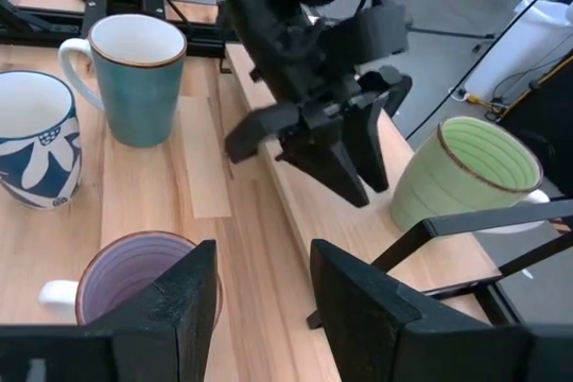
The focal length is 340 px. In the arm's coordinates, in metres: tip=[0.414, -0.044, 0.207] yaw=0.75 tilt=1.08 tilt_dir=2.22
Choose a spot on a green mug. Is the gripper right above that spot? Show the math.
Green mug: pixel (472, 173)
Spot straight below the gripper: below the image
Gap right in the image ≈ 0.185 m
Gap up in the image ≈ 0.125 m
Image right, in the arm's axes = (cos(yaw), sin(yaw)) = (cos(0.75), sin(0.75)) = (0.732, 0.682)
Image up, in the arm's axes = (-sin(yaw), cos(yaw)) = (-0.682, 0.732)
Move = gap right × image right + gap up × image up = 0.185 × (0.732, 0.682) + 0.125 × (-0.682, 0.732) = (0.050, 0.218) m
Target = tip + move = (0.414, -0.044) + (0.050, 0.218) = (0.464, 0.174) m
Distance to move = √(0.050² + 0.218²) = 0.224 m
Lined up (within 0.02 m)? 0.224 ≥ 0.02, so no
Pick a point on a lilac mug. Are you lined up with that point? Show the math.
Lilac mug: pixel (137, 258)
Spot straight below the gripper: below the image
Gap right in the image ≈ -0.057 m
Gap up in the image ≈ 0.064 m
Image right, in the arm's axes = (cos(yaw), sin(yaw)) = (cos(0.75), sin(0.75)) = (0.732, 0.682)
Image up, in the arm's axes = (-sin(yaw), cos(yaw)) = (-0.682, 0.732)
Move = gap right × image right + gap up × image up = -0.057 × (0.732, 0.682) + 0.064 × (-0.682, 0.732) = (-0.085, 0.008) m
Target = tip + move = (0.414, -0.044) + (-0.085, 0.008) = (0.329, -0.036) m
Distance to move = √((-0.085)² + 0.008²) = 0.085 m
Lined up (within 0.02 m)? 0.085 ≥ 0.02, so no
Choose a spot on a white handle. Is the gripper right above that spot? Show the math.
White handle: pixel (75, 46)
Spot straight below the gripper: below the image
Gap right in the image ≈ -0.156 m
Gap up in the image ≈ 0.280 m
Image right, in the arm's axes = (cos(yaw), sin(yaw)) = (cos(0.75), sin(0.75)) = (0.732, 0.682)
Image up, in the arm's axes = (-sin(yaw), cos(yaw)) = (-0.682, 0.732)
Move = gap right × image right + gap up × image up = -0.156 × (0.732, 0.682) + 0.280 × (-0.682, 0.732) = (-0.305, 0.099) m
Target = tip + move = (0.414, -0.044) + (-0.305, 0.099) = (0.109, 0.055) m
Distance to move = √((-0.305)² + 0.099²) = 0.321 m
Lined up (within 0.02 m)? 0.321 ≥ 0.02, so no
